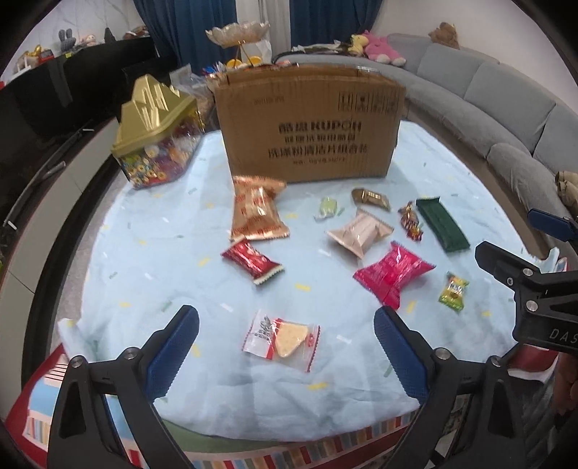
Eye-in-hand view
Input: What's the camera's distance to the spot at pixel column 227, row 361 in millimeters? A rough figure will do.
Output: 172 mm
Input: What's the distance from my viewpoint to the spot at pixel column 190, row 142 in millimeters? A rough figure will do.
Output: 375 mm
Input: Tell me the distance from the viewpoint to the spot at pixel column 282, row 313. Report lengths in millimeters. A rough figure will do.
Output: 198 mm
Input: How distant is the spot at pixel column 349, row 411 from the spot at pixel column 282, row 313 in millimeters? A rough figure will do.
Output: 109 mm
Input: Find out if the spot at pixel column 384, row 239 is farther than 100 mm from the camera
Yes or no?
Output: yes
